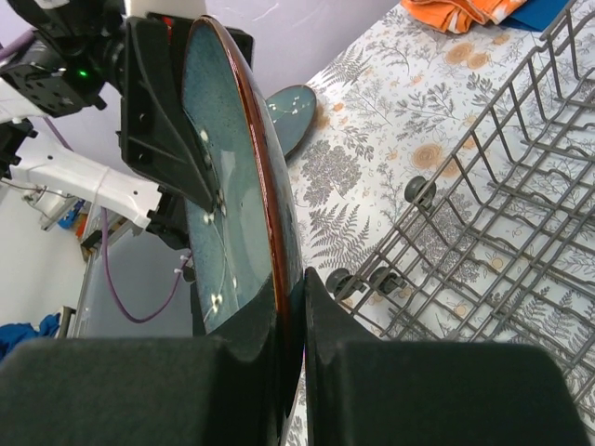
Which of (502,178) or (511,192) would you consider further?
(502,178)

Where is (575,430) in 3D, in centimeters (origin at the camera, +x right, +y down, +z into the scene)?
(2.2, 1.6, 2.9)

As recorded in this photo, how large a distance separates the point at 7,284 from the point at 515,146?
99.62 inches

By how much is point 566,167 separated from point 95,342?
44.3cm

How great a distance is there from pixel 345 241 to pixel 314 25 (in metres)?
0.49

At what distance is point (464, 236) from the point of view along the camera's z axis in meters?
0.40

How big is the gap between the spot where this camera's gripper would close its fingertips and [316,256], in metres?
0.37

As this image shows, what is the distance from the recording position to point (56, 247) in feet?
7.68

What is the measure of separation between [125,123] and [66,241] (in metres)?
2.60

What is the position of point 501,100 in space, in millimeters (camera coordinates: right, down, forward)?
(253, -157, 449)

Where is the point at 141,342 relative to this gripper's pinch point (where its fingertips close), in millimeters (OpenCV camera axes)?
(-13, -8, -115)

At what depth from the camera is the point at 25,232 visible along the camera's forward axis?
2.24m

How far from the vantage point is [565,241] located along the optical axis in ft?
1.06

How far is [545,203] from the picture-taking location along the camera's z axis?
0.35 m

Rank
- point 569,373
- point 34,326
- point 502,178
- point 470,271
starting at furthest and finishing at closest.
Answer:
point 34,326 → point 502,178 → point 470,271 → point 569,373

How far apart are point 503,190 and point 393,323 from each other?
0.601 feet

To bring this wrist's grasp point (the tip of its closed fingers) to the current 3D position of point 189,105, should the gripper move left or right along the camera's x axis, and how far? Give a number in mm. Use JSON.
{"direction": "left", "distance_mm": 64}

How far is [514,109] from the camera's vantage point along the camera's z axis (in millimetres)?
364

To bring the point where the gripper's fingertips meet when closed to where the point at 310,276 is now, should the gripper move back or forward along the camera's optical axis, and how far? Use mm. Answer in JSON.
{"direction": "back", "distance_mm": 20}

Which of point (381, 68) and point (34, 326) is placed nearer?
point (381, 68)

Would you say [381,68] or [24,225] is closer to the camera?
[381,68]

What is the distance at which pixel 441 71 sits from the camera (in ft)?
1.77

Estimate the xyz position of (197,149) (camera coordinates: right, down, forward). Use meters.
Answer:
(-0.063, -0.049, 0.229)

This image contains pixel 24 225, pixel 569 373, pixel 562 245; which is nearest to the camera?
pixel 569 373

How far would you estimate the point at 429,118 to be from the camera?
0.51m

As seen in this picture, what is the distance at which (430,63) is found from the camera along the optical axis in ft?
1.84

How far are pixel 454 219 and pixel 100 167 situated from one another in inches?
19.49
